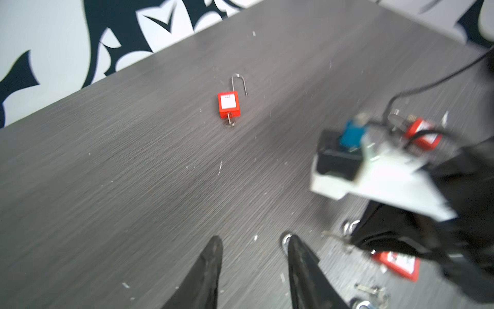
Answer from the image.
TCP lateral offset to the red padlock @ (228, 104) = 4.3 cm to the left.
gripper advance to level with the red padlock @ (228, 104) = 26.8 cm.
